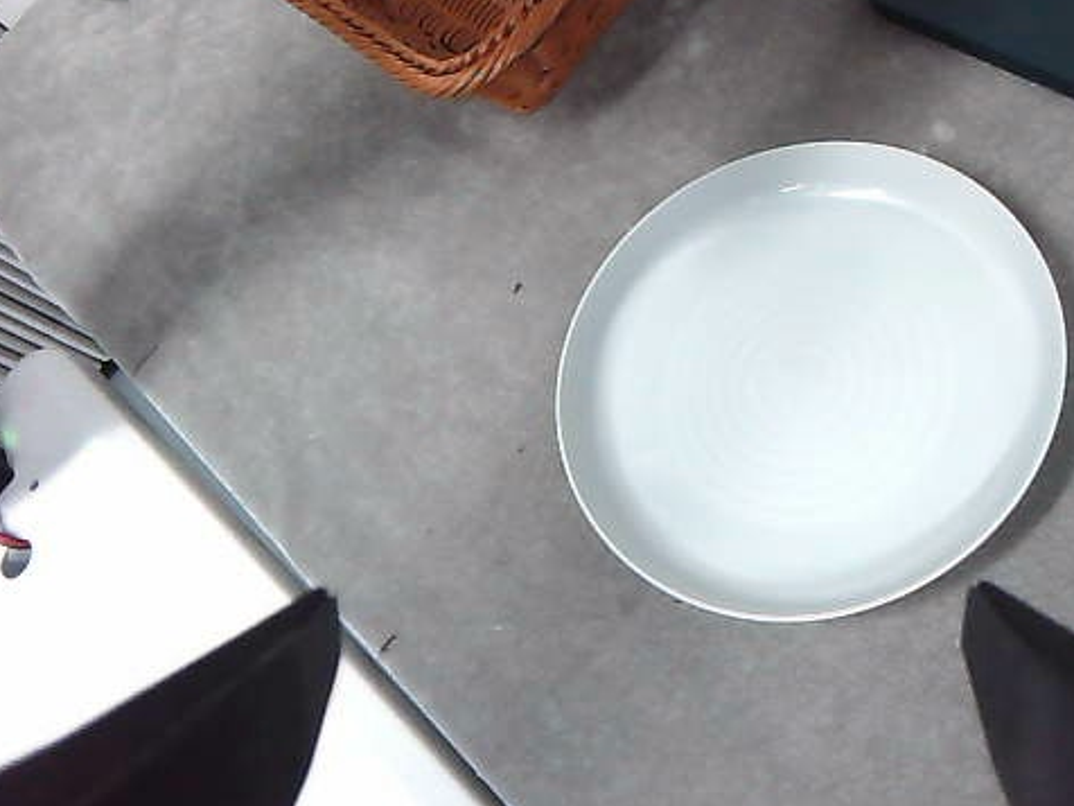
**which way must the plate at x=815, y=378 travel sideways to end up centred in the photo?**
left

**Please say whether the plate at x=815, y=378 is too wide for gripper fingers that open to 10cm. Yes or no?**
yes

